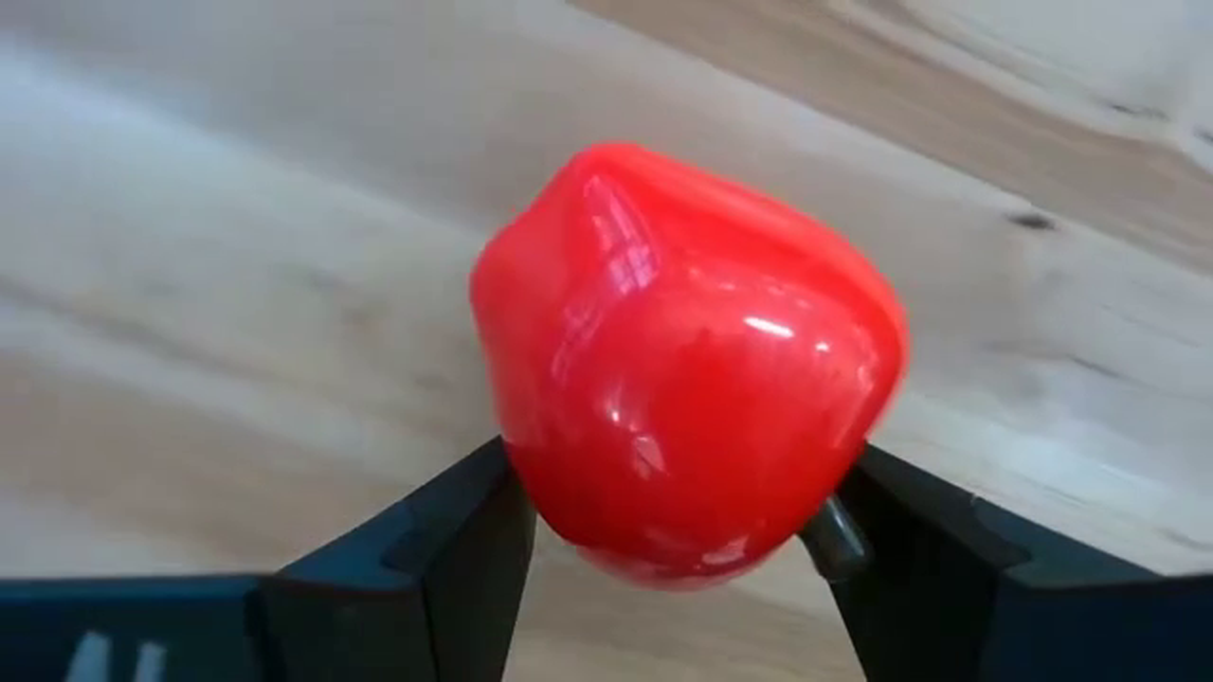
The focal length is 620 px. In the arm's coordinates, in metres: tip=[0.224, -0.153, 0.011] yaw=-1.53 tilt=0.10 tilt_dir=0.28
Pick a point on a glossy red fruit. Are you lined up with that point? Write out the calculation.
Glossy red fruit: pixel (687, 364)
Going straight down, the gripper lands at: (677, 449)
Error right in the picture ≈ -0.002 m
Error up in the picture ≈ 0.025 m
Picture right, in the arm's axes = (cos(yaw), sin(yaw)) = (cos(-1.53), sin(-1.53)) = (0.041, -0.999)
Picture up, in the arm's axes = (-sin(yaw), cos(yaw)) = (0.999, 0.041)
Move = error right × picture right + error up × picture up = -0.002 × (0.041, -0.999) + 0.025 × (0.999, 0.041) = (0.025, 0.003) m
New position = tip + move = (0.224, -0.153) + (0.025, 0.003) = (0.249, -0.150) m
Distance to move = √(0.025² + 0.003²) = 0.025 m
Lined up (within 0.02 m)? 0.025 ≥ 0.02, so no
